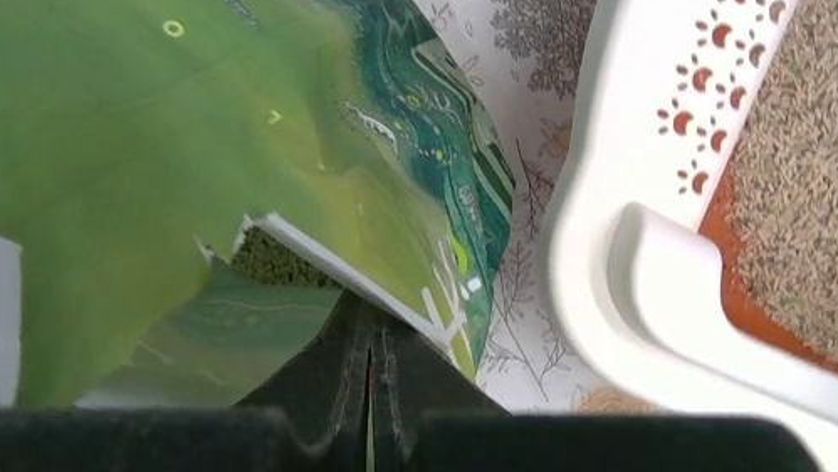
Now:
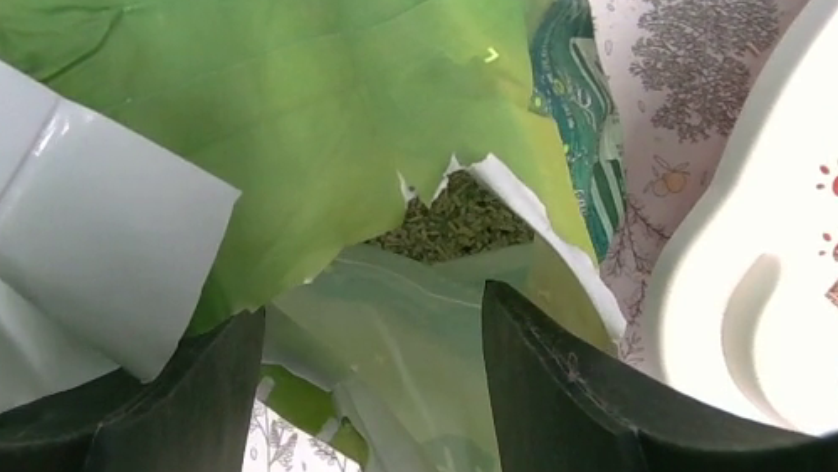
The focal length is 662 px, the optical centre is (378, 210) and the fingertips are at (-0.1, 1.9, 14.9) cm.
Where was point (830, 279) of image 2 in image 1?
[697, 212]
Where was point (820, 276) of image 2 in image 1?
[686, 212]
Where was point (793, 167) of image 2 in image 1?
[635, 117]
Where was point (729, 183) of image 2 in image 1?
[581, 148]
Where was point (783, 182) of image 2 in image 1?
[630, 133]
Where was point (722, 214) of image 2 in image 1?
[581, 178]
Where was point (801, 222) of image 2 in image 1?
[655, 166]
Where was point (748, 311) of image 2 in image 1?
[627, 259]
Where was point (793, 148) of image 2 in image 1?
[631, 101]
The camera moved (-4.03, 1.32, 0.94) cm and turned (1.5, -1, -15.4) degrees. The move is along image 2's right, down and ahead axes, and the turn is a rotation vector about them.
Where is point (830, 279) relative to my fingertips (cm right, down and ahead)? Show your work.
Same point in image 1: (697, 212)
Lens distortion: small
Corrected for the turn = (697, 212) rotated by (-1.5, 1, 15.4) degrees = (697, 316)
Shift in x = 697 − 830 = -133 px
Pixels from centre = 697 − 378 = 319 px
Depth = (focal length × move right − pixels from centre × move ahead) ÷ shift = (662 × (-4.03) − 319 × 0.94) ÷ (-133) = (-2667.86 − 299.86) ÷ (-133) = -2967.72 ÷ (-133) = 22.3 cm
Right of the camera ≈ 15.4 cm
Down from the camera ≈ 2.4 cm
From the fingertips = (right, down, depth) − fingertips = (15.4, 2.4, 22.3) − (-0.1, 1.9, 14.9) = (15.5, 0.5, 7.4) cm
If I closed now, would that point be between the fingertips? no
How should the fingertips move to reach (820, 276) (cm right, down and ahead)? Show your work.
Same point in image 1: (686, 212)
Lens distortion: small
Corrected for the turn = (686, 212) rotated by (-1.5, 1, 15.4) degrees = (687, 313)
Shift in x = 687 − 820 = -133 px
Pixels from centre = 687 − 378 = 309 px
Depth = (focal length × move right − pixels from centre × move ahead) ÷ shift = (662 × (-4.03) − 309 × 0.94) ÷ (-133) = (-2667.86 − 290.46) ÷ (-133) = -2958.32 ÷ (-133) = 22.2 cm
Right of the camera ≈ 15.0 cm
Down from the camera ≈ 2.2 cm
From the fingertips = (right, down, depth) − fingertips = (15.0, 2.2, 22.2) − (-0.1, 1.9, 14.9) = (15.1, 0.3, 7.3) cm
If I closed now, would that point be between the fingertips? no
